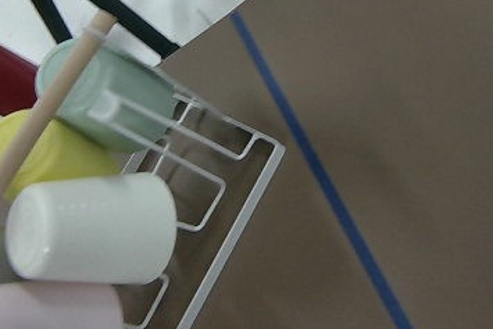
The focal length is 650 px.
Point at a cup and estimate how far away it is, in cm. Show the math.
Position in the image: (86, 229)
Edge pixels: (6, 228), (175, 228)
Size in pixels = 175 - 6 = 169 px
Real size: about 10.2 cm
Distance from the camera = focal length * real size / size in pixels = 650 * 10.2 / 169 = 39.2 cm
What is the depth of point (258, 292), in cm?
48.0
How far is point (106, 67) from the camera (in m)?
0.42
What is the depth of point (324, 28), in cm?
55.7
